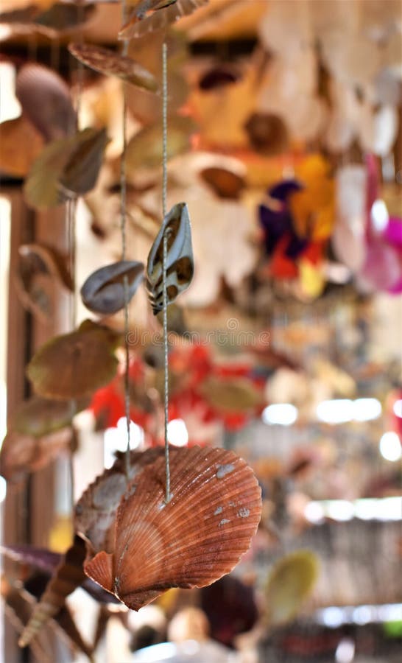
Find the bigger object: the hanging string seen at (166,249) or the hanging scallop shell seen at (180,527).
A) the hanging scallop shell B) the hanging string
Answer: B
